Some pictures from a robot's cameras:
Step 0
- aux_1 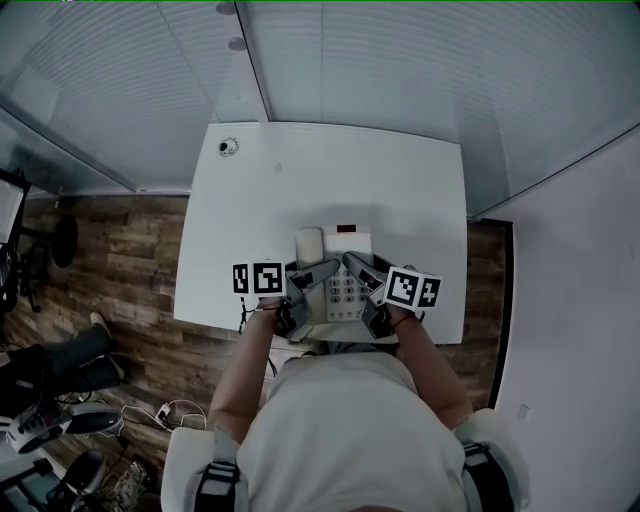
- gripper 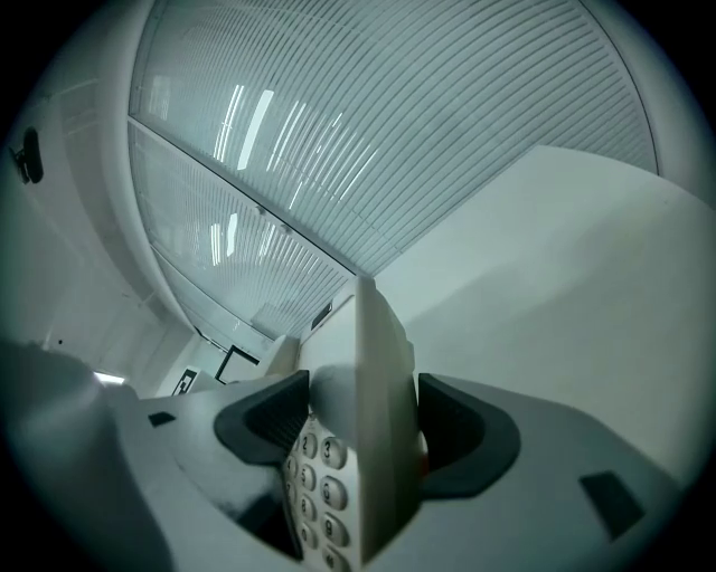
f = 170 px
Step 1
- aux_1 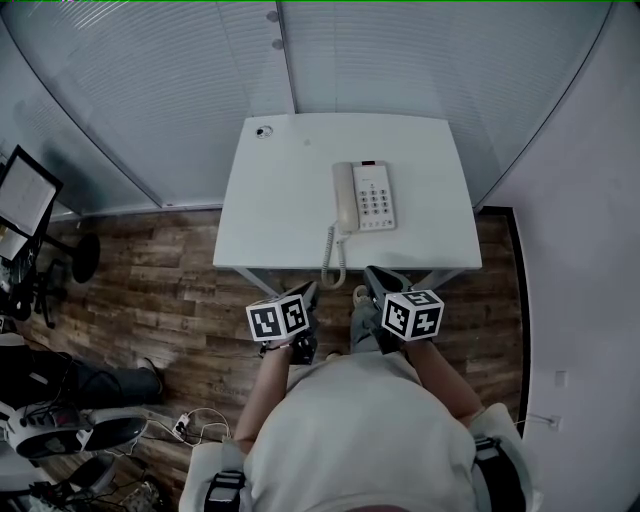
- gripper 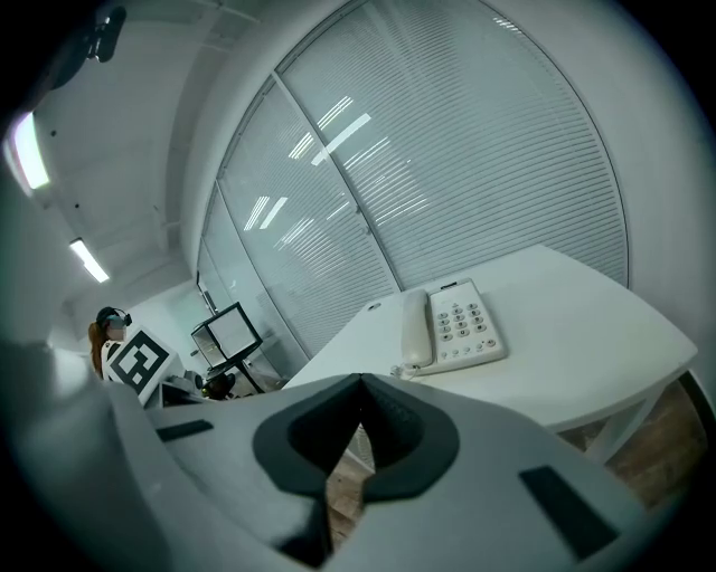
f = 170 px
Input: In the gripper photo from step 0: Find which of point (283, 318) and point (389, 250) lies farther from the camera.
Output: point (283, 318)
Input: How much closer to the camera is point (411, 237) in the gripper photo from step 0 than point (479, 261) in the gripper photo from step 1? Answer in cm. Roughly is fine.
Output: 12 centimetres
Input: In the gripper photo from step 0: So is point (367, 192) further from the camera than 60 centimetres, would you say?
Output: no
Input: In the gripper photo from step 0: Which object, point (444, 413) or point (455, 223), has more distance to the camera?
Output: point (455, 223)
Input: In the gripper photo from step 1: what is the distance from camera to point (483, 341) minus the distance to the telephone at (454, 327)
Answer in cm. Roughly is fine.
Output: about -5 centimetres
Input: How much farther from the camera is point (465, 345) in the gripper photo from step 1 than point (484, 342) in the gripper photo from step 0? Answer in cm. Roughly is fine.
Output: 8 centimetres
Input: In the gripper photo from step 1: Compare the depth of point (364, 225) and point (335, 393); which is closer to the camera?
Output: point (335, 393)
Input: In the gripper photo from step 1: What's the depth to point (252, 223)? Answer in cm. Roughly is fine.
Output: about 112 centimetres
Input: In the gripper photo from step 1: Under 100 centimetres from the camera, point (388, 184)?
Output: yes
